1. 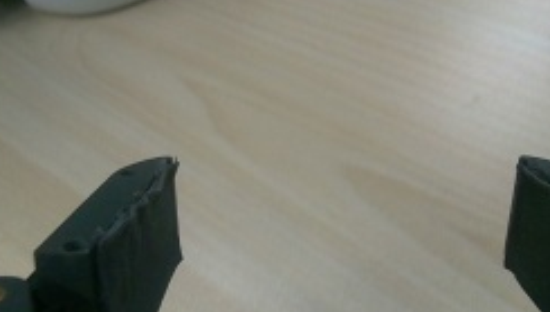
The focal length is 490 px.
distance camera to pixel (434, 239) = 16.7 centimeters.
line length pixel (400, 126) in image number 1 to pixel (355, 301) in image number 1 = 7.9 centimeters.
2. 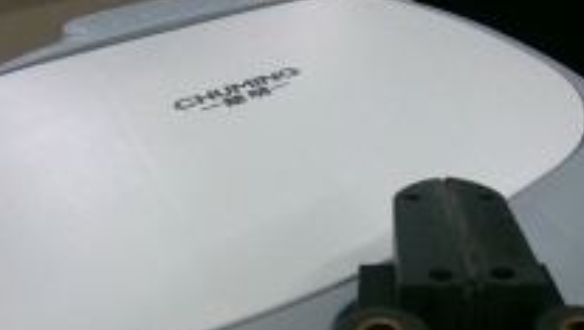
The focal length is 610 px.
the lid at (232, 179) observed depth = 13.5 centimeters.
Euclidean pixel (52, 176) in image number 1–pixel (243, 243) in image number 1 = 8.1 centimeters.
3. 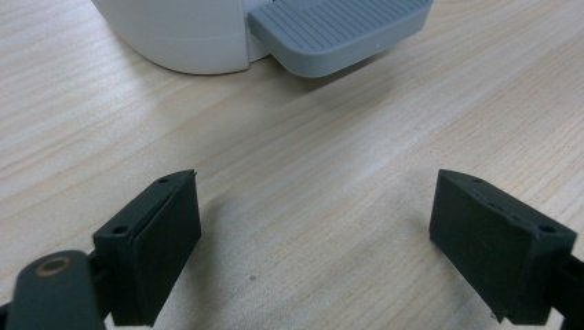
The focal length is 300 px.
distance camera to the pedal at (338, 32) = 11.0 centimeters.
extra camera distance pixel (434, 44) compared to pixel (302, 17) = 4.2 centimeters.
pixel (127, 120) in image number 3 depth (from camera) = 12.9 centimeters.
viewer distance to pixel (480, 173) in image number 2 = 12.2 centimeters.
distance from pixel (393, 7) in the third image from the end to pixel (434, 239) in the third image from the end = 13.8 centimeters.
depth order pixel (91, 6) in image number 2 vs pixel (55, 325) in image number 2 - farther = Pixel (91, 6) in image number 2.
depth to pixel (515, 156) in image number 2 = 12.8 centimeters.
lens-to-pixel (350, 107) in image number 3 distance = 13.4 centimeters.
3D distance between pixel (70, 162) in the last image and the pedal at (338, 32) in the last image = 11.6 centimeters.
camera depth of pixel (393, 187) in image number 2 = 12.2 centimeters.
